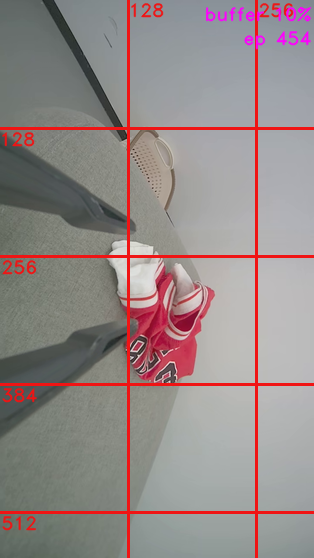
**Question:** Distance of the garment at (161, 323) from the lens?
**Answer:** Approximately 30.5 centimetres.

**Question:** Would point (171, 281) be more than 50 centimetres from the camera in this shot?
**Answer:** no

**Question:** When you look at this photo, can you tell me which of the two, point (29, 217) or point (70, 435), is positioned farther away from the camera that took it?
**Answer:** I think point (70, 435).

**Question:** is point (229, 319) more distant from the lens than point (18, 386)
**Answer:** yes

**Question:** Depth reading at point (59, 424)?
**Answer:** Point (59, 424) sits about 23.1 centimetres away.

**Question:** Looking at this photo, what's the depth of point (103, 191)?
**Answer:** I'd estimate 26.9 centimetres.

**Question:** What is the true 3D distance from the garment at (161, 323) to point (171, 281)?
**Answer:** Somewhere around 6.7 centimetres.

